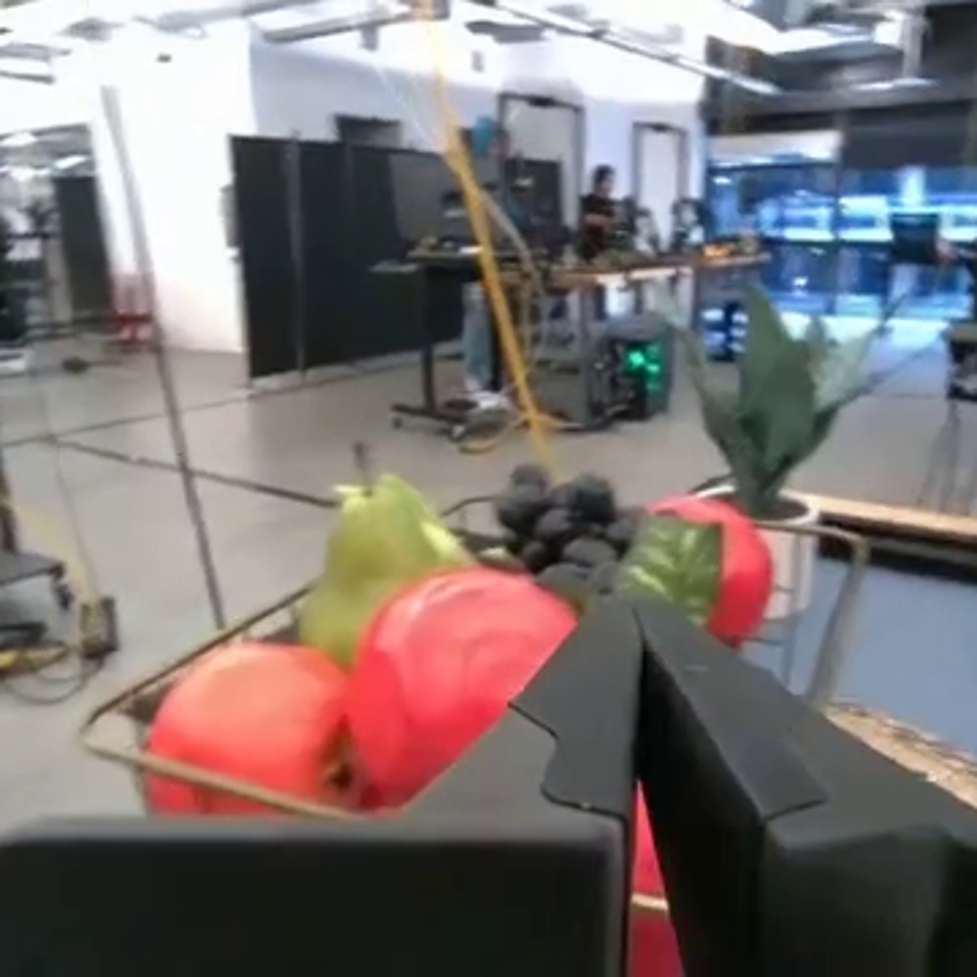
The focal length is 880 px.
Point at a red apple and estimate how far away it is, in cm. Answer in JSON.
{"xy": [470, 628], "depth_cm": 26.0}
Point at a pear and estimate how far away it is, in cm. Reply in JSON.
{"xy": [392, 541], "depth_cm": 32.8}
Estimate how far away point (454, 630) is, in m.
0.260
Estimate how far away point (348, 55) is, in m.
5.523
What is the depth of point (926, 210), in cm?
494.9
